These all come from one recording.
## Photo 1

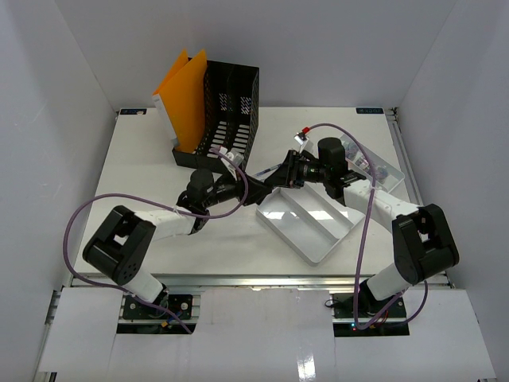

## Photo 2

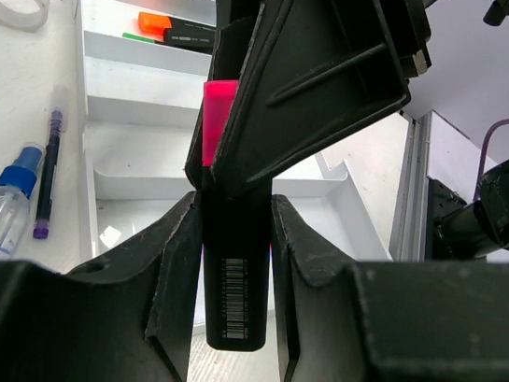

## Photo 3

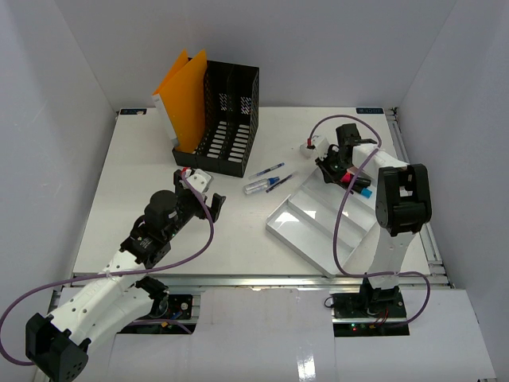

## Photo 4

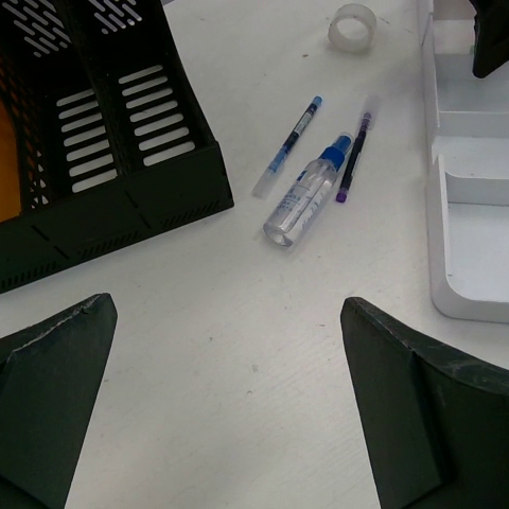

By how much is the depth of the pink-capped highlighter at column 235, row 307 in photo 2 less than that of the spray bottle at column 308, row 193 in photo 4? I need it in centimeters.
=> 23.2 centimeters
